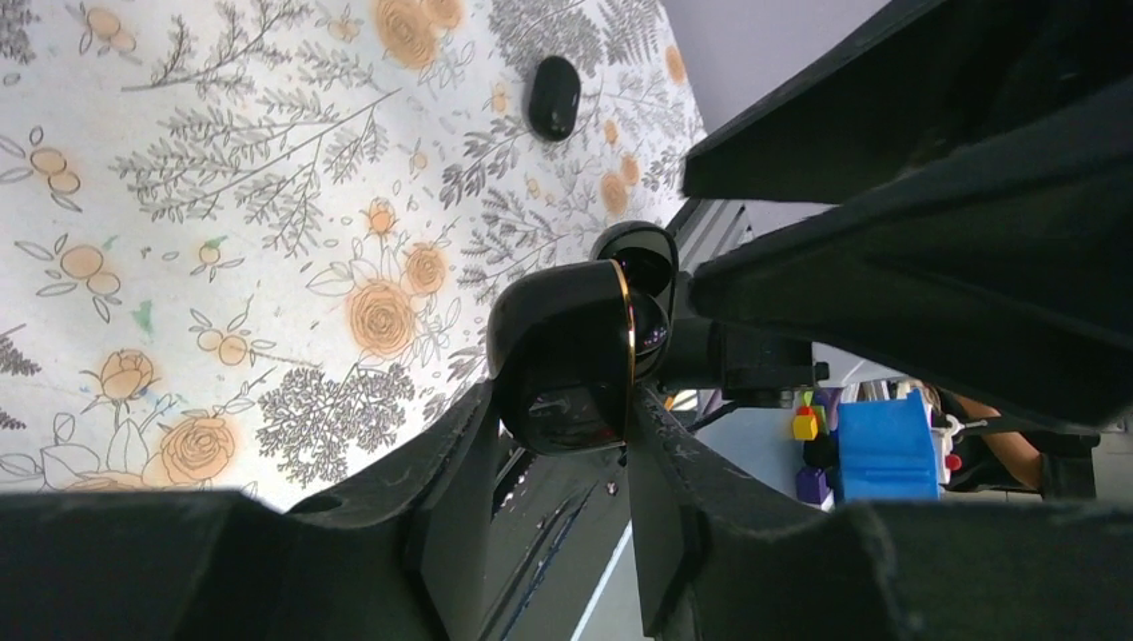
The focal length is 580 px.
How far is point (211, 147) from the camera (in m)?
0.25
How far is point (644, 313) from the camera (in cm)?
13.6
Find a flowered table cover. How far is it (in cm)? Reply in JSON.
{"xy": [285, 187], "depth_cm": 27.2}
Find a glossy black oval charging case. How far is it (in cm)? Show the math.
Position in the image: (556, 86)
Edge pixels: (529, 94), (578, 102)
Size in the image = sqrt((578 - 529)^2 + (102 - 94)^2) = 50 px
True size: about 3.7 cm
Depth = focal length * true size / size in the image = 580 * 3.7 / 50 = 42.9 cm
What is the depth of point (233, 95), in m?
0.26
